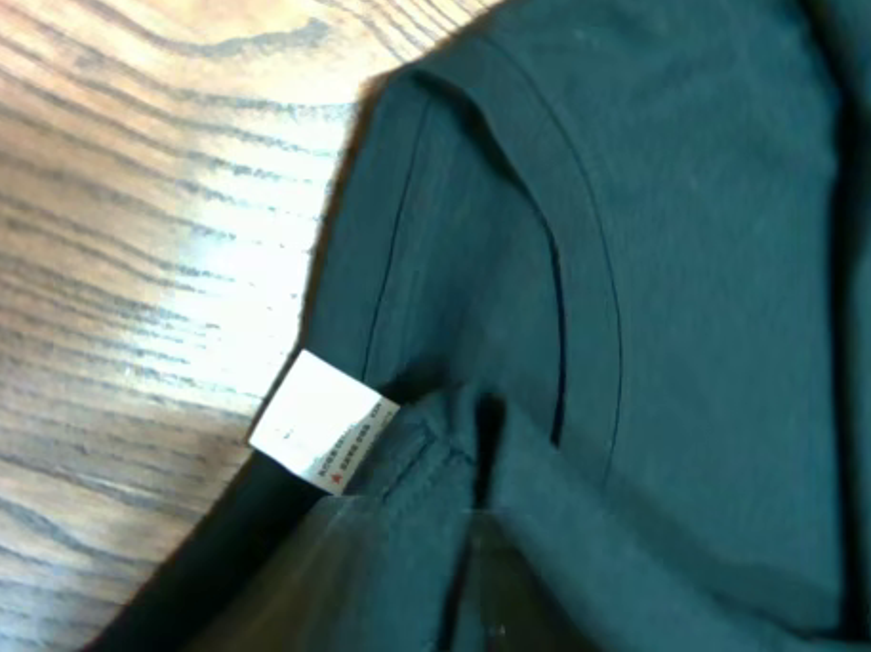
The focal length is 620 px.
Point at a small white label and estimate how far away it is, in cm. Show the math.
Pixel: (324, 420)
Endpoints: (292, 472), (350, 377)
Apparent size = sqrt((350 - 292)**2 + (472 - 377)**2) = 111 px
True size ~ 2.6 cm
Depth = focal length * true size / apparent size = 620 * 2.6 / 111 = 14.5 cm
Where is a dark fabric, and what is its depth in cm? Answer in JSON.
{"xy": [679, 233], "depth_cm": 19.5}
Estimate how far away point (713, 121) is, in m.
0.20
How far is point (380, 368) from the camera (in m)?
0.16
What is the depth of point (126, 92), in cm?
13.8
